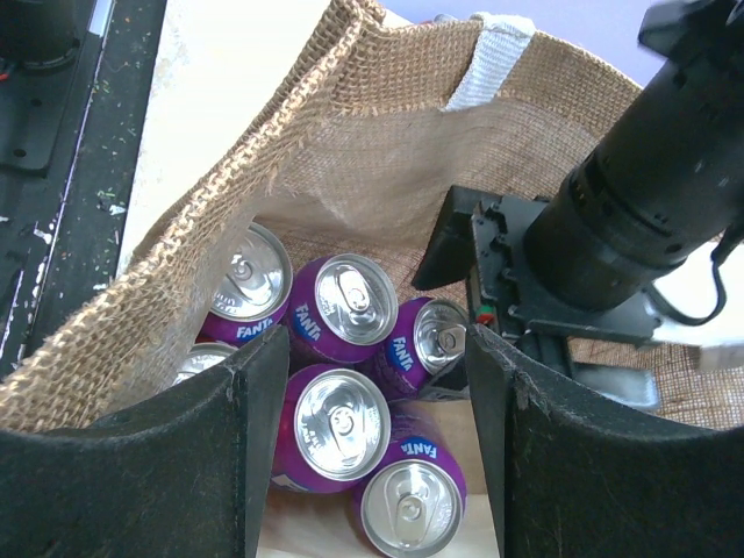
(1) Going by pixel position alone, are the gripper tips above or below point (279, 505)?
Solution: above
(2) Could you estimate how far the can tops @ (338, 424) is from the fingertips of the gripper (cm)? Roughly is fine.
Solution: 9
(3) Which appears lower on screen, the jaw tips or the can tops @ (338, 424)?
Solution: the can tops @ (338, 424)
